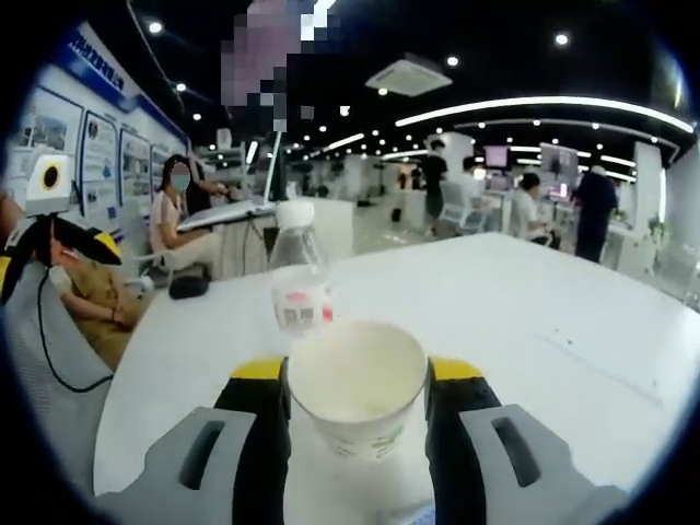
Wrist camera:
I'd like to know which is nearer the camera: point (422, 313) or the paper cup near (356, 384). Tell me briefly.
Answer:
Closer: the paper cup near (356, 384)
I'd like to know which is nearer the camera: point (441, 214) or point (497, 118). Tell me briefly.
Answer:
Closer: point (441, 214)
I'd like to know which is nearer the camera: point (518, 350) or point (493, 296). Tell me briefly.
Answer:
Closer: point (518, 350)
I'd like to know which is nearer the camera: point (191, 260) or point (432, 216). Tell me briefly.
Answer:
Closer: point (191, 260)
